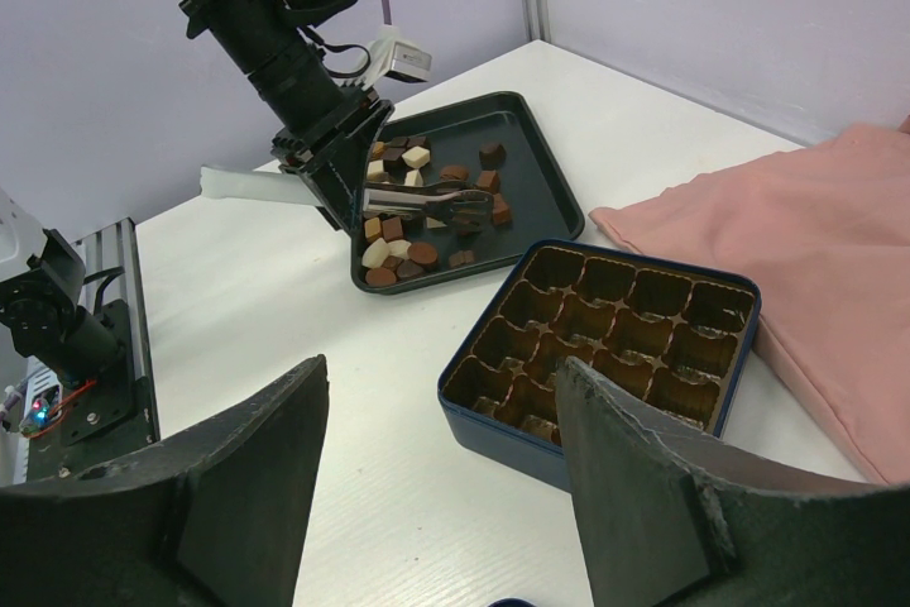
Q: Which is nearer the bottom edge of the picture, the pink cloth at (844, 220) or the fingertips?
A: The fingertips are closer to the bottom edge than the pink cloth at (844, 220).
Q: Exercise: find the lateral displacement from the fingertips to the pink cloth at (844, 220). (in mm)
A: Probably 317 mm to the right.
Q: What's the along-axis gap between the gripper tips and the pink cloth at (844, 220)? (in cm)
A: It's 24.2 cm.
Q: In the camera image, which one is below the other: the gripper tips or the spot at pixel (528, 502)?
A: The spot at pixel (528, 502) appears below the gripper tips in the camera image.
